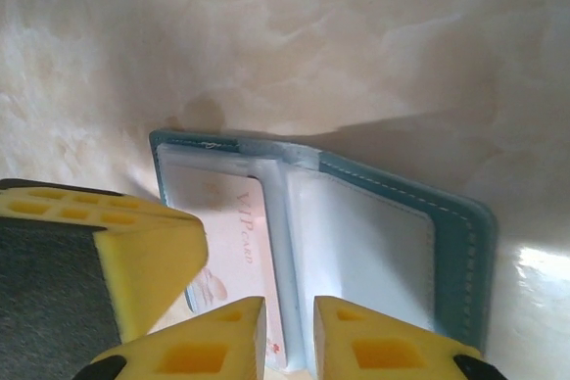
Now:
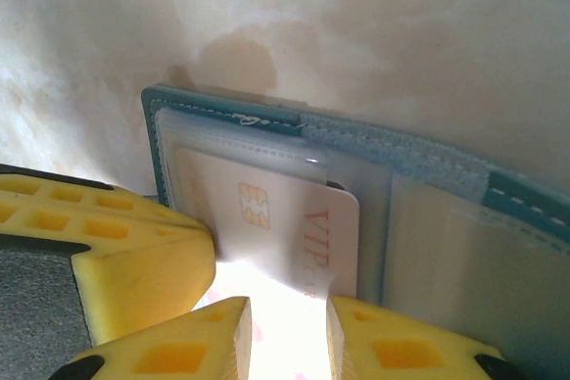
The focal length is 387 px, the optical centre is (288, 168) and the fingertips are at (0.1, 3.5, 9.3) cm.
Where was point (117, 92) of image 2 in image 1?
[134, 136]
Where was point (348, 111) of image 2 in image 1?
[261, 132]
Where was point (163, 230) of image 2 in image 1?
[162, 220]
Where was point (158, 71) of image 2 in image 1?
[160, 120]
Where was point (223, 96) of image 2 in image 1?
[198, 132]
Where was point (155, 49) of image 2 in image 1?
[158, 107]
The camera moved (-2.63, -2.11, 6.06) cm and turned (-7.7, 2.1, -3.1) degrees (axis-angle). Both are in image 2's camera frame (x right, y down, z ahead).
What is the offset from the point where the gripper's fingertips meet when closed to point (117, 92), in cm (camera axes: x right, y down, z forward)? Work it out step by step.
In image 1: (134, 136)
Lens distortion: small
Without the rotation = (134, 136) rotated by (7.7, -2.1, 3.1) degrees = (117, 73)
Shift in y = 73 − 92 = -19 px
Pixels from centre = 73 − 168 = -95 px
Depth = (focal length × move down − pixels from centre × move ahead) / shift = (387 × (-2.11) − (-95) × 6.06) / (-19) = (-816.57 − (-575.7)) / (-19) = -240.87 / (-19) = 12.7 cm
Right of the camera = (x − centre x) × depth / focal length = (117 − 288) × 12.7 / 387 = -5.6 cm
Down from the camera = (y − centre y) × depth / focal length = (92 − 168) × 12.7 / 387 = -2.5 cm
Offset = (right, down, depth) − fingertips = (-5.6, -2.5, 12.7) − (0.1, 3.5, 9.3) = (-5.7, -6.0, 3.4) cm
If I closed now, would that point be between the fingertips? no
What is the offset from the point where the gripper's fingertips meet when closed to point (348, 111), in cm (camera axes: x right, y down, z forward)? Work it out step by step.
In image 1: (261, 132)
Lens distortion: small
Without the rotation = (261, 132) rotated by (7.7, -2.1, 3.1) degrees = (249, 77)
Shift in x = 249 − 348 = -99 px
Pixels from centre = 249 − 288 = -39 px
Depth = (focal length × move right − pixels from centre × move ahead) / shift = (387 × (-2.63) − (-39) × 6.06) / (-99) = (-1017.81 − (-236.34)) / (-99) = -781.47 / (-99) = 7.9 cm
Right of the camera = (x − centre x) × depth / focal length = (348 − 288) × 7.9 / 387 = 1.2 cm
Down from the camera = (y − centre y) × depth / focal length = (111 − 168) × 7.9 / 387 = -1.2 cm
Offset = (right, down, depth) − fingertips = (1.2, -1.2, 7.9) − (0.1, 3.5, 9.3) = (1.1, -4.7, -1.4) cm
If I closed now, would that point be between the fingertips? no
